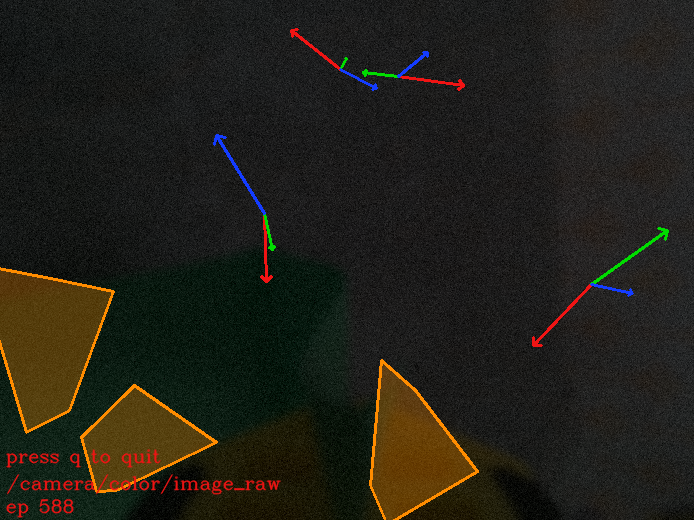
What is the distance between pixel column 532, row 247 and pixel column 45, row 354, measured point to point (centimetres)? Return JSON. {"answer_cm": 44}
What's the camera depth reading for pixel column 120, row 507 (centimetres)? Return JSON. {"answer_cm": 12}
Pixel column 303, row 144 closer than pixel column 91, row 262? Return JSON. {"answer": false}
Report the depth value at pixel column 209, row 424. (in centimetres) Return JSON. {"answer_cm": 15}
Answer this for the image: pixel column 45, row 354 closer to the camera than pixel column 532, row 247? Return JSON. {"answer": true}
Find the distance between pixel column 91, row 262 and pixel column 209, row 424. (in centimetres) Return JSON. {"answer_cm": 7}
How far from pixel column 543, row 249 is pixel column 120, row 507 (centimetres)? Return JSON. {"answer_cm": 48}
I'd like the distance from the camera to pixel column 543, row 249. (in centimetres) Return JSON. {"answer_cm": 49}
